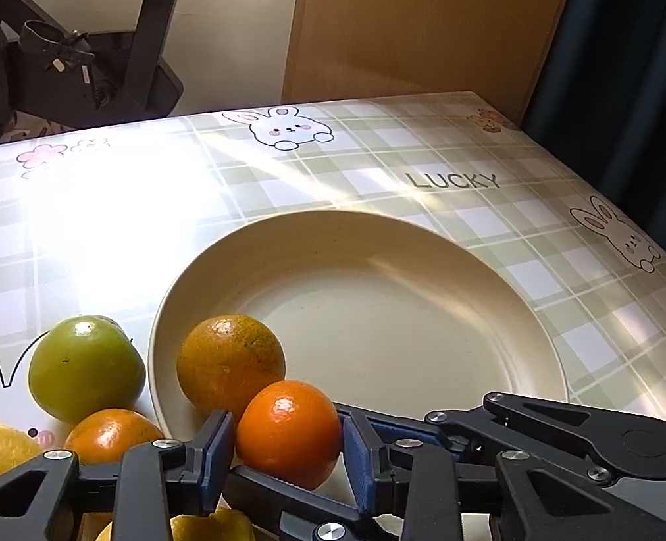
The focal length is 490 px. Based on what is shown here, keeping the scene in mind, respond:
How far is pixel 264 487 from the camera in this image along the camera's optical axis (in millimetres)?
121

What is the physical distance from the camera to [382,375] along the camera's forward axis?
22.9 centimetres

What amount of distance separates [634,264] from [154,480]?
1.324 ft

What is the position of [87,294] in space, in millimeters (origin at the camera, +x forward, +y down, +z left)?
(232, 11, 126)

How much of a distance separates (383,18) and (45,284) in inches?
18.32

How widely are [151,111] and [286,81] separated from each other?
0.47 metres

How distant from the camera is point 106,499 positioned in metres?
0.09

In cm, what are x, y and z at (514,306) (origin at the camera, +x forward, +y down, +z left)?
(25.3, 1.8, -9.8)

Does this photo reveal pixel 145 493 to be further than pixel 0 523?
Yes

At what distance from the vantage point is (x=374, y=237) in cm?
27.9

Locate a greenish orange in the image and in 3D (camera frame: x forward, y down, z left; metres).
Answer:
(229, 361), at (0.174, 0.033, 0.037)

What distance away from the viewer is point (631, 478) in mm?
124

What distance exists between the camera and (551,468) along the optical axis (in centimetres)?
8.7

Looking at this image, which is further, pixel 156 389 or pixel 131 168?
pixel 131 168

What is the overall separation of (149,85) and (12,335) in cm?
80.6

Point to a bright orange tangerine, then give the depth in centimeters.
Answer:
(289, 433), 13.6 centimeters

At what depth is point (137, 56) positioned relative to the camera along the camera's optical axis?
831 millimetres

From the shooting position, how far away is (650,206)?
0.45 meters
